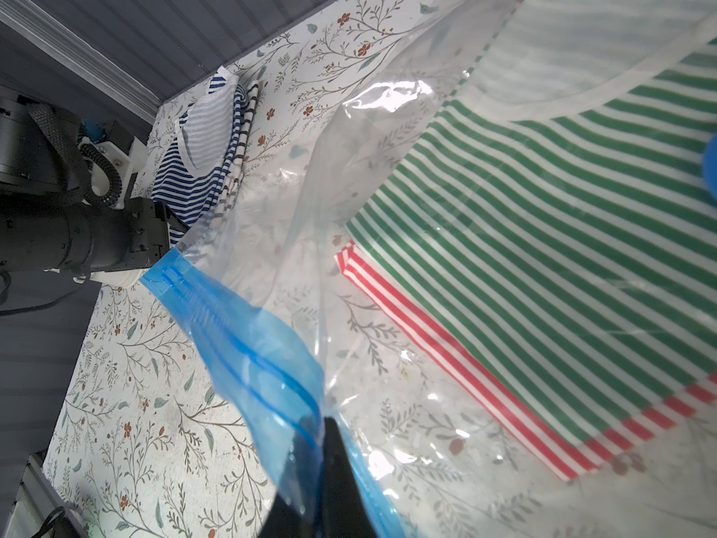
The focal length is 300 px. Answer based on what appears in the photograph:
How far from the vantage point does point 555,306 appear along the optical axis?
0.611ft

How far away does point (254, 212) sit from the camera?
14.58 inches

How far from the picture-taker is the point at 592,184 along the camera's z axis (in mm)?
181

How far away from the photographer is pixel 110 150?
10.52 inches

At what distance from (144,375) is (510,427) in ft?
1.442

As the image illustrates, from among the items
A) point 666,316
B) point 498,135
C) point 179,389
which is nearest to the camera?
point 666,316

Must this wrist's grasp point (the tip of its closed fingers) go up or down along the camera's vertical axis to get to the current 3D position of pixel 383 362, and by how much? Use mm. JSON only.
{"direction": "down", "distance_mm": 20}

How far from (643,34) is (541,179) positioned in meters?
0.078

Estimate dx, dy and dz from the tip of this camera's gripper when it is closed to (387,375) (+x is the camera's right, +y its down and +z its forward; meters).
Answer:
(0.032, 0.028, 0.147)

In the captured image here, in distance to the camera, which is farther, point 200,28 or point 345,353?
point 200,28

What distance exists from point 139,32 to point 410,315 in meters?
0.689

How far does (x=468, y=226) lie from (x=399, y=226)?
5.3 cm

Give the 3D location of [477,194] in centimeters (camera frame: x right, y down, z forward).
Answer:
(7.6, -4.6, 21.1)

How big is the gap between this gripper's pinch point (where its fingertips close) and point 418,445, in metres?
0.150

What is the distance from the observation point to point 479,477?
20.0cm

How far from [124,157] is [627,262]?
1.310 feet

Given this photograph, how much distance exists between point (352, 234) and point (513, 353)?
0.143m

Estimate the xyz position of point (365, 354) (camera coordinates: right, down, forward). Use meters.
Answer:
(0.004, 0.066, 0.254)

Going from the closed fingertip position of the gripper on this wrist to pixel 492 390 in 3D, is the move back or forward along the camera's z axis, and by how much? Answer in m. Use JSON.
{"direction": "forward", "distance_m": 0.104}

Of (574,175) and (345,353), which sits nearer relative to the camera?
(574,175)

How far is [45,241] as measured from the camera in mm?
198

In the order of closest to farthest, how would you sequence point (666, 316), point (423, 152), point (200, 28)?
point (666, 316) → point (423, 152) → point (200, 28)

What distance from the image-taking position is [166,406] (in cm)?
35.3

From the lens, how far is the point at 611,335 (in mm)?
174

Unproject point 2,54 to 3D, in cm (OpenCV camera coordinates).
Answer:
(-64.1, -36.1, 45.7)

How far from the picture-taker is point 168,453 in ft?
1.086

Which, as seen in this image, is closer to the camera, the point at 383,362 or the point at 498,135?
the point at 498,135
